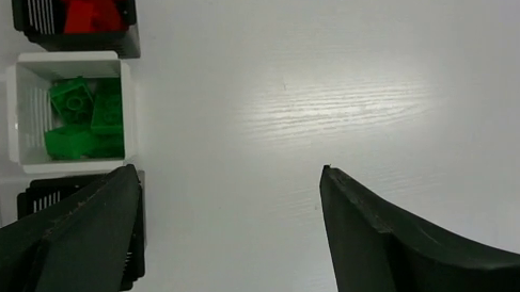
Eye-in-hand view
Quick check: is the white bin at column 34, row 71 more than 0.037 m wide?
Yep.
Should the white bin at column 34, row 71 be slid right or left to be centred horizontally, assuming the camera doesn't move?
Right.
